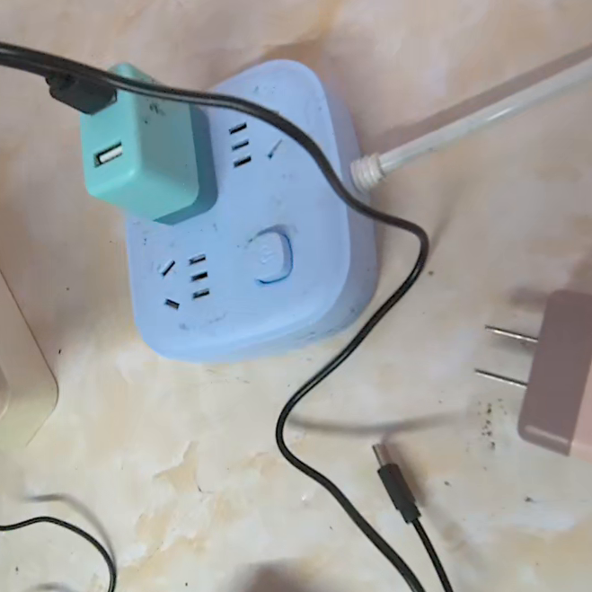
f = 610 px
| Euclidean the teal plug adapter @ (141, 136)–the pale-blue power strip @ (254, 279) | 6 cm |
